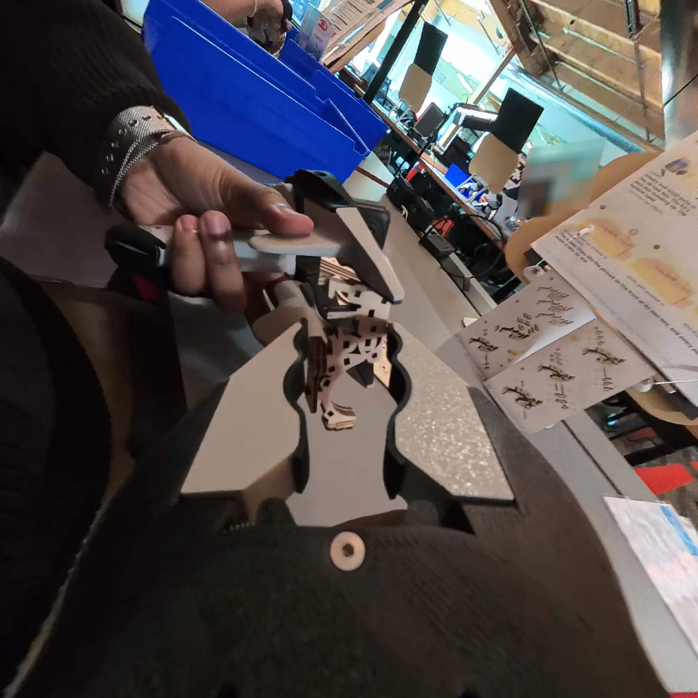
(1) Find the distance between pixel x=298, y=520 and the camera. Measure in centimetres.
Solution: 17.4 centimetres
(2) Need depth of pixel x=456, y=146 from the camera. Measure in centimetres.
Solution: 323.0 centimetres
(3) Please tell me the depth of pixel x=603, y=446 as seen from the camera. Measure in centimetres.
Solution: 55.7 centimetres
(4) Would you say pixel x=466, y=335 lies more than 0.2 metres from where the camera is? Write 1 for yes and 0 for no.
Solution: 1
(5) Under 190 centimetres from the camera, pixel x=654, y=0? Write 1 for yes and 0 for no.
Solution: 0
